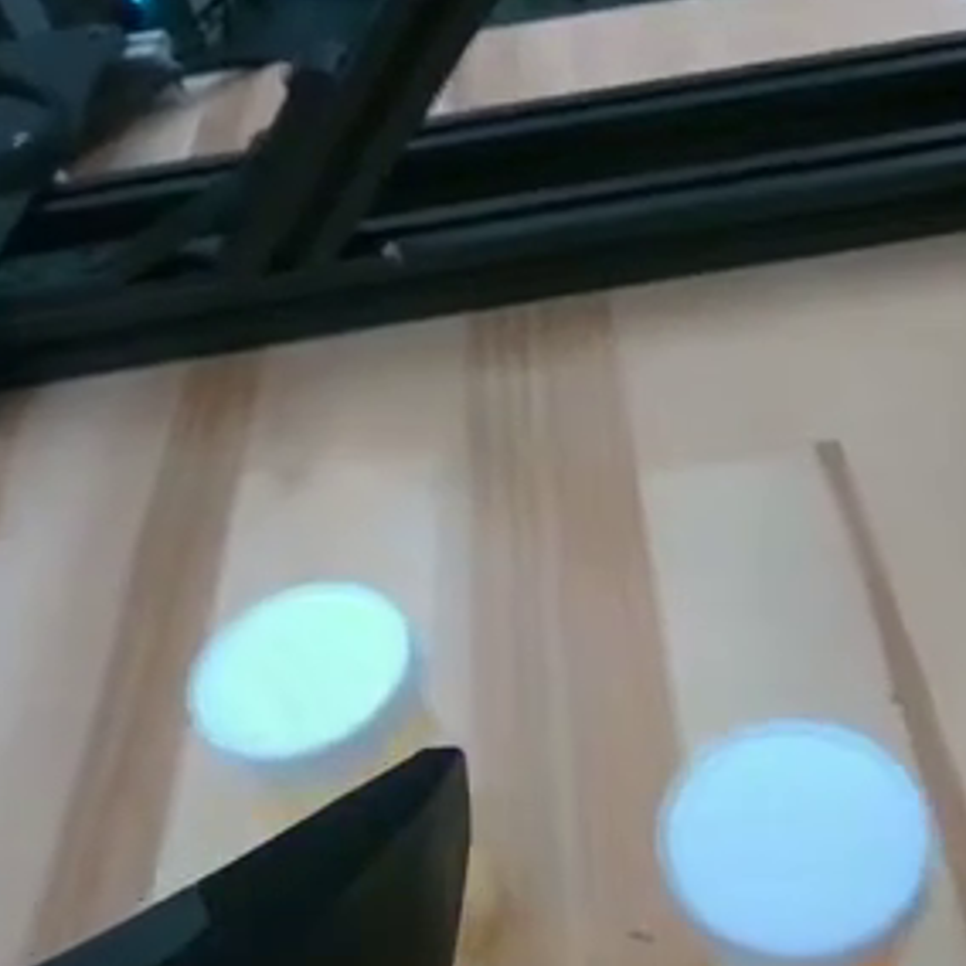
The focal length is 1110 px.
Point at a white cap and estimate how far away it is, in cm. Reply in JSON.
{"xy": [794, 828], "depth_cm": 10.9}
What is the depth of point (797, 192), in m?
0.280
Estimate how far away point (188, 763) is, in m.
0.200
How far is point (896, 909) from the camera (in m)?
0.103
